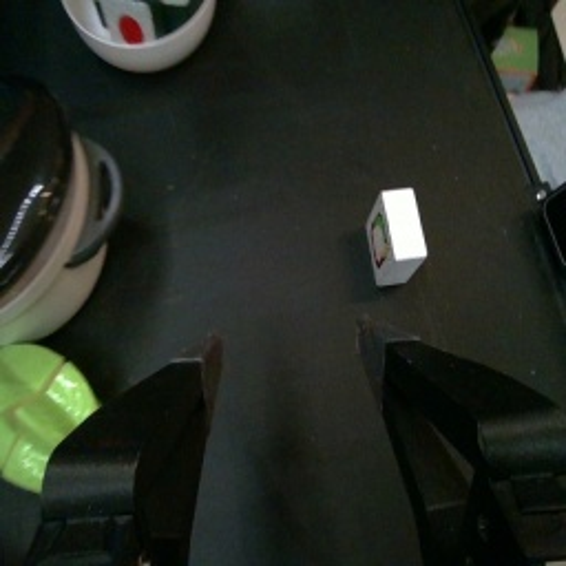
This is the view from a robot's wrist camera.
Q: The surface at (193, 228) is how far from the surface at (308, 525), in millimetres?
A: 163 millimetres
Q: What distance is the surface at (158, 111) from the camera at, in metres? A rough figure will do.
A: 0.26 metres
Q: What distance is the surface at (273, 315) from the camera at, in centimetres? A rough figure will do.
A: 23 centimetres
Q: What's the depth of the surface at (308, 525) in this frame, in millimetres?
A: 209 millimetres
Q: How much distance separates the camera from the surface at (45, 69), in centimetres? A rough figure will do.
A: 27 centimetres
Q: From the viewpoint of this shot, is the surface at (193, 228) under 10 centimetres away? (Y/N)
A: N
